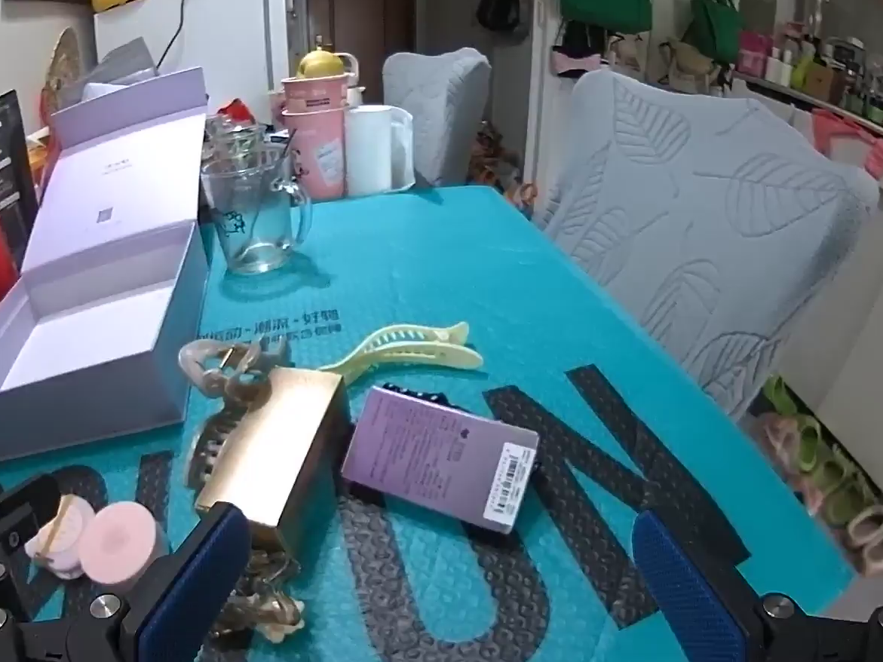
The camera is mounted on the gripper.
Please estimate the real-world length of the lilac box near (449, 461), taking its longest visible dimension. (Unit: centimeters) Tell me briefly. Answer: 9.0 centimetres end to end.
Judging by the image, how wide do you think the lilac box near (449, 461) is in centimeters? Tell me briefly. Answer: Close to 4.9 centimetres.
In this picture, how far from the camera is the gold box near (269, 464) in centimeters? Tell me briefly. Answer: Roughly 20.2 centimetres from the viewpoint.
